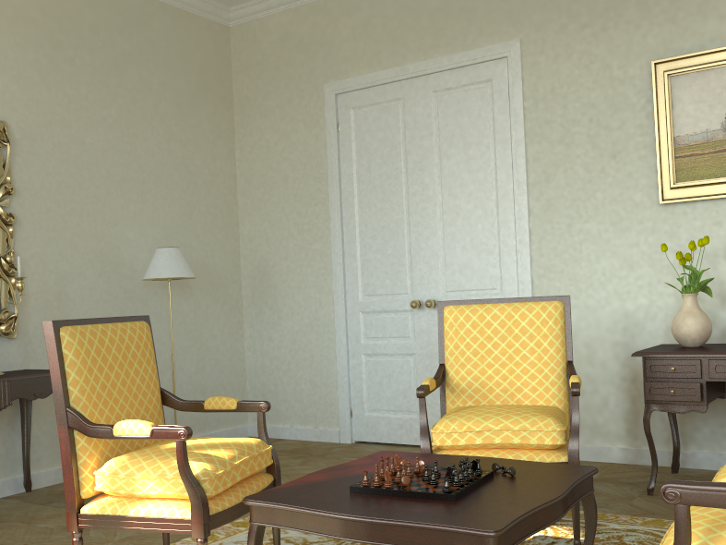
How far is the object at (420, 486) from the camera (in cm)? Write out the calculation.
Edge pixels: (349, 489), (494, 476)
Real size ≈ 48.0 cm
Apparent size = √((494 - 349)² + (489 - 476)²) = 146 px
Focal length ≈ 820 px
Depth = focal length × real size / apparent size = 820 × 48.0 / 146 = 269.6 cm
